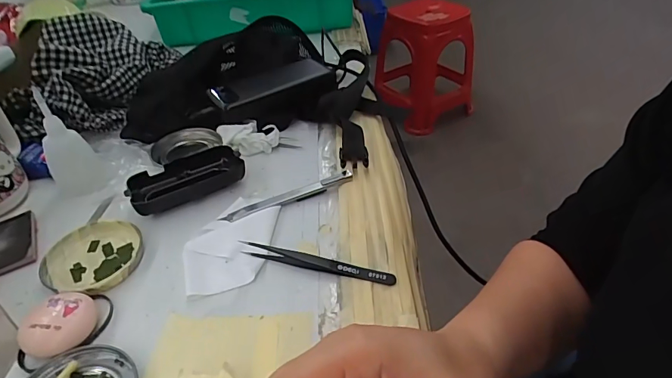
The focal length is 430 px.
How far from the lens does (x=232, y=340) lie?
303mm

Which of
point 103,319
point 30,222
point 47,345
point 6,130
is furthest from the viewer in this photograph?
point 6,130

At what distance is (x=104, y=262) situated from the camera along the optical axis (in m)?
0.365

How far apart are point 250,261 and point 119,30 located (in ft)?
1.504

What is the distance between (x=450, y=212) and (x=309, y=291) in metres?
1.241

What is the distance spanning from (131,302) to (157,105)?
281 mm

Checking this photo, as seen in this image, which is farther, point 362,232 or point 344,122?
point 344,122

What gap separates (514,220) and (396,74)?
1036 mm

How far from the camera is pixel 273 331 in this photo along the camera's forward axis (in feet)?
1.009

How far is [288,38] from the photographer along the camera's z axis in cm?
62.2

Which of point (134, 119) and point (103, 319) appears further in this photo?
point (134, 119)

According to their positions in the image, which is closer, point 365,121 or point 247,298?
point 247,298

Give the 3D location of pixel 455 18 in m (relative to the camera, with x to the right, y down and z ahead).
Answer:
(0.512, -0.729, 1.820)

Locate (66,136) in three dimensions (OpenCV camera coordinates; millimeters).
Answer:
(-260, -51, 411)

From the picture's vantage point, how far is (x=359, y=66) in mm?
623

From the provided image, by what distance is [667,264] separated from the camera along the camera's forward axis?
0.199 metres

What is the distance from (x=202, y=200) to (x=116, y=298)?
117mm

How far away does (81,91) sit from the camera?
20.04 inches

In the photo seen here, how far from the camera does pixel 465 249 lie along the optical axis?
4.971ft

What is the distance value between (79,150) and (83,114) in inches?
3.62

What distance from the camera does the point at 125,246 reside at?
37.7 cm

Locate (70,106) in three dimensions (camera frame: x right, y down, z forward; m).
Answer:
(-0.301, -0.093, 0.483)

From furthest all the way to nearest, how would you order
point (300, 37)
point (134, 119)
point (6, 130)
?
point (300, 37)
point (134, 119)
point (6, 130)
